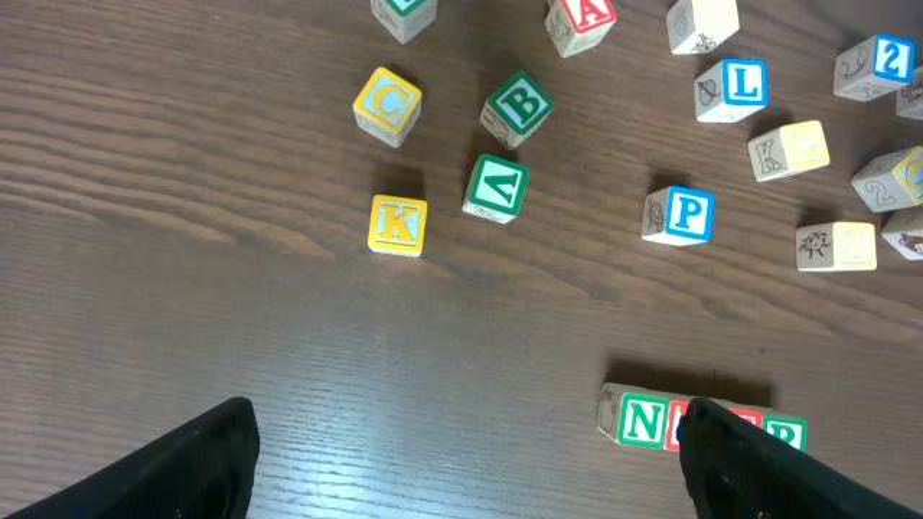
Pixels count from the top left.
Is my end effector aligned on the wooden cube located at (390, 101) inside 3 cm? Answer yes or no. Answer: No.
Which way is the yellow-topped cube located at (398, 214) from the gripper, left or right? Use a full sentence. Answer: The yellow-topped cube located at (398, 214) is positioned to the gripper's left.
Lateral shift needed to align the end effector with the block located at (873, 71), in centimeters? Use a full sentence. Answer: With respect to the gripper tips, the lateral displacement of the block located at (873, 71) is 26.9 cm to the right.
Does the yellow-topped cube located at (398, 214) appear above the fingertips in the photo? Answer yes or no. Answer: Yes.
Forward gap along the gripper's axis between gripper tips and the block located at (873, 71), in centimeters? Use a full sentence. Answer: Along where the gripper points, the separation between its tips and the block located at (873, 71) is 25.9 cm.
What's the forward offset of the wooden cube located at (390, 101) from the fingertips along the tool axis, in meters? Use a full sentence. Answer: Depth-wise, along the approach, the wooden cube located at (390, 101) lies in front of the fingers by 0.207 m.
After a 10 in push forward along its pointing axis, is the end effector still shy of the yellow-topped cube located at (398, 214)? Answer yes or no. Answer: No.
